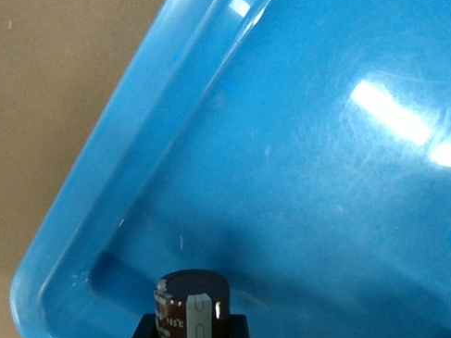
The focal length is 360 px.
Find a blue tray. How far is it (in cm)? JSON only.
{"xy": [302, 143], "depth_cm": 14.6}
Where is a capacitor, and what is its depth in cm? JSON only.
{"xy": [191, 296], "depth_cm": 13.3}
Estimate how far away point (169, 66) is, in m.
0.112
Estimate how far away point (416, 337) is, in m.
0.178
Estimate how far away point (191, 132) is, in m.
0.147
